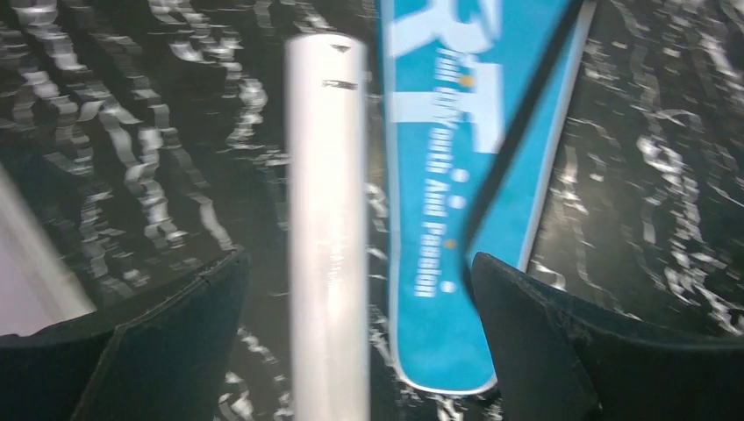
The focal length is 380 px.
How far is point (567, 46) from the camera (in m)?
0.34
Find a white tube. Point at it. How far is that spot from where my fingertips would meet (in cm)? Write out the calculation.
Where the fingertips would meet: at (359, 259), depth ≈ 14.9 cm
White tube: at (326, 56), depth ≈ 29.2 cm
Forward = object depth - fingertip depth = 29.2 - 14.9 = 14.3 cm
Right of the fingertips ≈ -2.7 cm
Down from the fingertips ≈ -13.9 cm
Straight-line distance = sqrt(forward^2 + right^2 + down^2) = sqrt(14.3^2 + (-2.7)^2 + (-13.9)^2) = 20.1 cm
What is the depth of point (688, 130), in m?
0.35
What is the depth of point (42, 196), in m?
0.36
